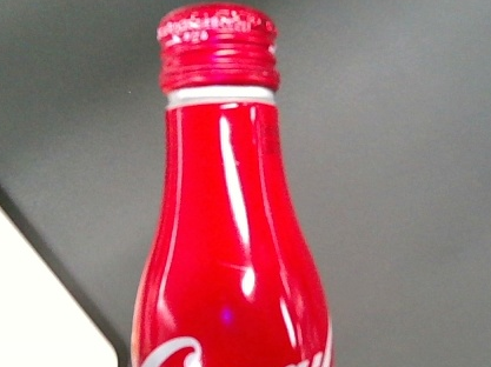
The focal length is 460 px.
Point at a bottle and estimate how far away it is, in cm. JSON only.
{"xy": [233, 360], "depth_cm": 9.6}
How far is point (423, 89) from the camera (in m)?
0.42
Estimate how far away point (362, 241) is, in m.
0.45
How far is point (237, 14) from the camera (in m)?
0.10
